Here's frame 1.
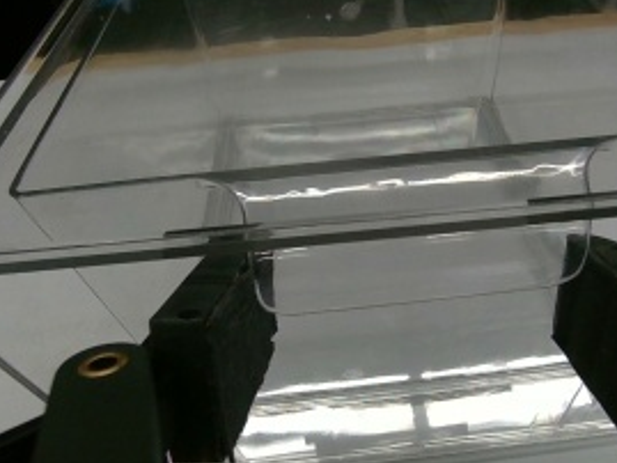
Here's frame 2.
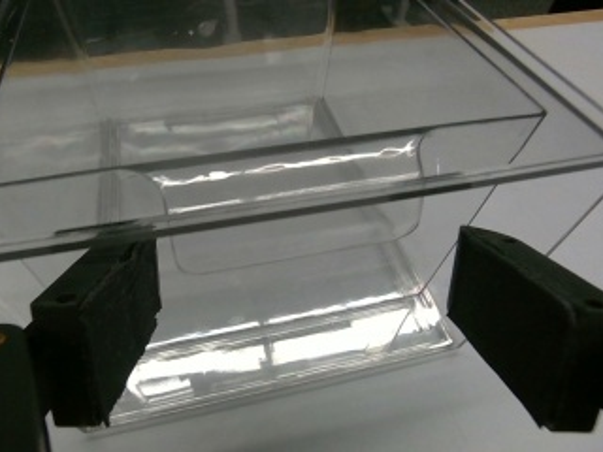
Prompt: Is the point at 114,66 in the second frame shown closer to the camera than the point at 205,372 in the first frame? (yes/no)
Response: No.

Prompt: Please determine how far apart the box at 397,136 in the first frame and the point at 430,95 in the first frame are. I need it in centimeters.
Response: 3.6 cm.

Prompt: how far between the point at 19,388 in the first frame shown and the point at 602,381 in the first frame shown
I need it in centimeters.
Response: 19.2 cm.

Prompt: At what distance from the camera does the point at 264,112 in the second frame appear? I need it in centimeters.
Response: 26.9 cm.

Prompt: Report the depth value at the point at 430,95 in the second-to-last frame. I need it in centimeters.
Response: 26.7 cm.

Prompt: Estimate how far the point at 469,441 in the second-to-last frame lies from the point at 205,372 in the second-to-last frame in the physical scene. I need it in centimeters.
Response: 11.7 cm.

